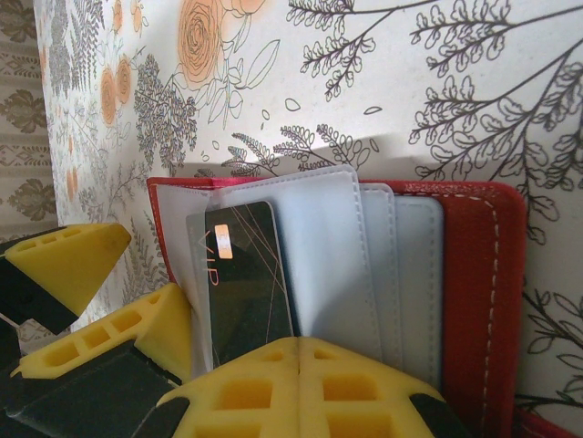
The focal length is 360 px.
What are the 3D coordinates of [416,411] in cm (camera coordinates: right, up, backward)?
(2.0, -3.2, -5.9)

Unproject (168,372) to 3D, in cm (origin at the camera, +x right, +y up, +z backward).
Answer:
(-4.8, -5.9, -13.6)

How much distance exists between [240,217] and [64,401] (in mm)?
80

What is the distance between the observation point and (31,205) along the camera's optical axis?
1.855 feet

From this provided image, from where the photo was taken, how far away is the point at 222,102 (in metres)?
0.13

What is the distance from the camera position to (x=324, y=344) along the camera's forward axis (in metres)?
0.08

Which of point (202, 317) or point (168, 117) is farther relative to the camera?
point (168, 117)

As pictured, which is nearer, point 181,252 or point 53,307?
point 181,252

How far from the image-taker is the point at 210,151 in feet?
0.47

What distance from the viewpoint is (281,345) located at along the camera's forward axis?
0.276 ft

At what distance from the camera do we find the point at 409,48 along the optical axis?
0.242 feet

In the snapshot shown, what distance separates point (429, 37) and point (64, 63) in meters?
0.43

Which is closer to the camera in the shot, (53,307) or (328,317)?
(328,317)

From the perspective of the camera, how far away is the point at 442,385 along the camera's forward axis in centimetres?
7.3

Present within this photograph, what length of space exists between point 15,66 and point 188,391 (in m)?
0.70

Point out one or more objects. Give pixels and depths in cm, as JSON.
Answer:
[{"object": "red card holder", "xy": [478, 292], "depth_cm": 6.5}]

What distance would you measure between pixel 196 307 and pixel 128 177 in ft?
0.42

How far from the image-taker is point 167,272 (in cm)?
18.0
